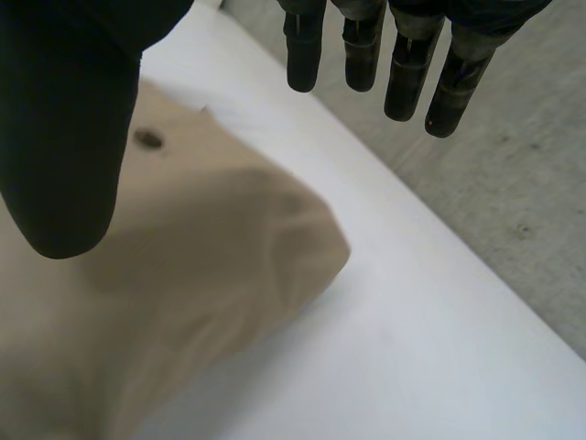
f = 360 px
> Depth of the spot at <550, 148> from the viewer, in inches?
19.4 in
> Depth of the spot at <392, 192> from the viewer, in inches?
22.3 in
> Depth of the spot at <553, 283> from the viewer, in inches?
20.2 in
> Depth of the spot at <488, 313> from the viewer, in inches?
17.3 in
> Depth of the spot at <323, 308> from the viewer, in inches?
11.1 in
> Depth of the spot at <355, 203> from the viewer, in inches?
18.2 in
